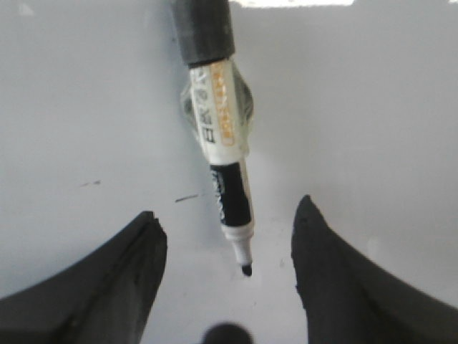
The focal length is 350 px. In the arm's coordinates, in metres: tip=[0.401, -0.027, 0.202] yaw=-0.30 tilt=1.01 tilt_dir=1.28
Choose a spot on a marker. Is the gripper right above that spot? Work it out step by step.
Marker: at (202, 21)
Going straight down, the gripper lands at: (223, 329)
Error right in the image ~ -0.010 m
Error up in the image ~ 0.059 m
Image right, in the arm's axes = (cos(yaw), sin(yaw)) = (cos(-0.30), sin(-0.30)) = (0.955, -0.296)
Image up, in the arm's axes = (-sin(yaw), cos(yaw)) = (0.296, 0.955)
Move = error right * image right + error up * image up = -0.010 * (0.955, -0.296) + 0.059 * (0.296, 0.955) = (0.008, 0.059) m
Target = tip + move = (0.401, -0.027) + (0.008, 0.059) = (0.409, 0.032) m
Length of the move = sqrt(0.008**2 + 0.059**2) = 0.060 m
Lined up (within 0.02 m)? 0.060 >= 0.02, so no
